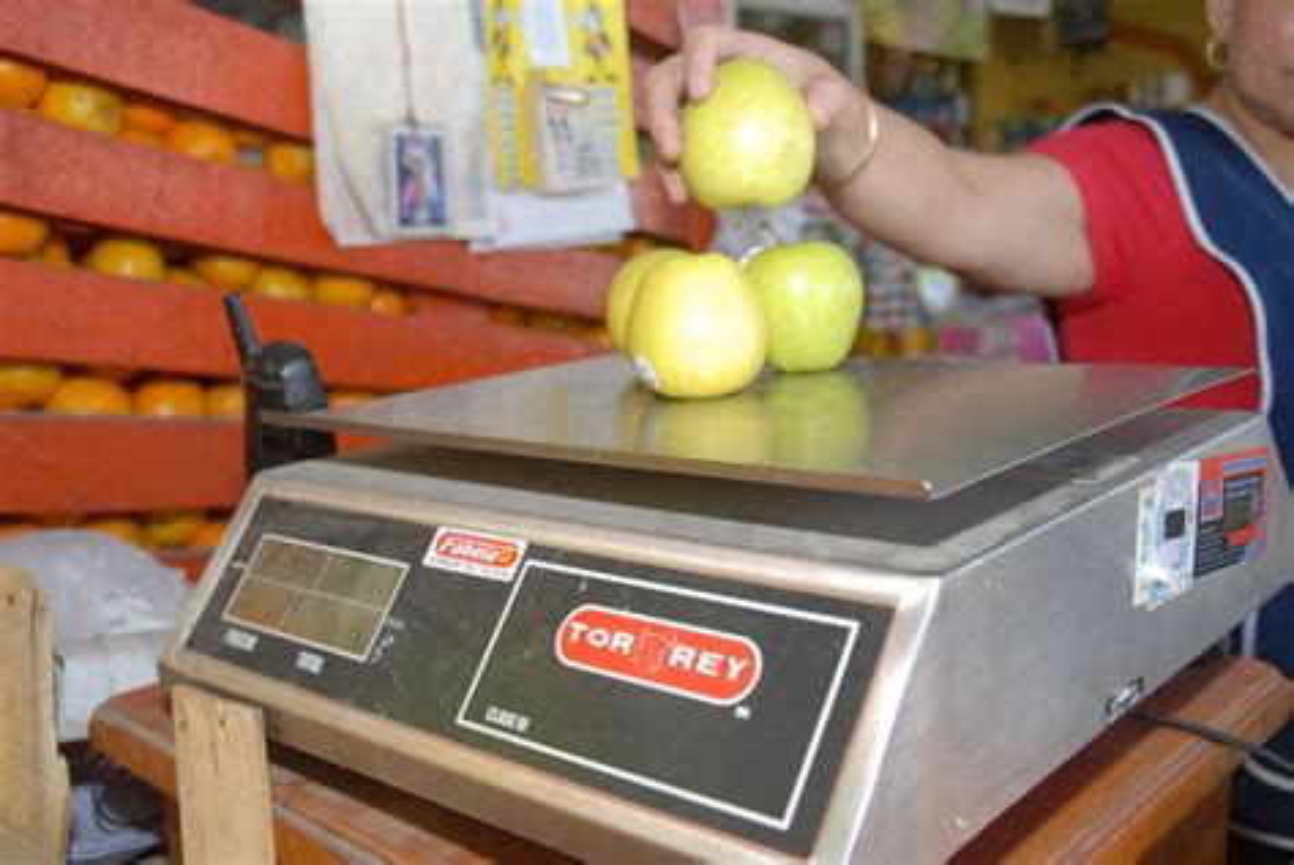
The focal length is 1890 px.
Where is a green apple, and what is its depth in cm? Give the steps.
Location: (746, 140)
Edge pixels: (732, 206), (765, 64)
Apparent size = √((765 - 732)² + (206 - 64)²) = 146 px
Physical size ≈ 7.9 cm
Depth = focal length · physical size / apparent size = 1890 · 7.9 / 146 = 102.3 cm
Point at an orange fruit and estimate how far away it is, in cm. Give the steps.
Location: (80, 105)
Edge pixels: (42, 96), (121, 115)
Apparent size = √((121 - 42)² + (115 - 96)²) = 81 px
Physical size ≈ 5.9 cm
Depth = focal length · physical size / apparent size = 1890 · 5.9 / 81 = 137.7 cm
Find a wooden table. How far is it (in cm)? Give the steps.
Location: (1049, 822)
Edge pixels: (99, 749), (1287, 716)
Apparent size = √((1287 - 99)² + (749 - 716)²) = 1188 px
Physical size ≈ 54.2 cm
Depth = focal length · physical size / apparent size = 1890 · 54.2 / 1188 = 86.2 cm
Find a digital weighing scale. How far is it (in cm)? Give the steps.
Location: (738, 596)
Edge pixels: (173, 645), (1287, 555)
Apparent size = √((1287 - 173)² + (645 - 555)²) = 1118 px
Physical size ≈ 47.6 cm
Depth = focal length · physical size / apparent size = 1890 · 47.6 / 1118 = 80.5 cm
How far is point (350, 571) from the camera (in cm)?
87.4
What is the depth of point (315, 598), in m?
0.88
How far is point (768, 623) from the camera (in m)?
0.76
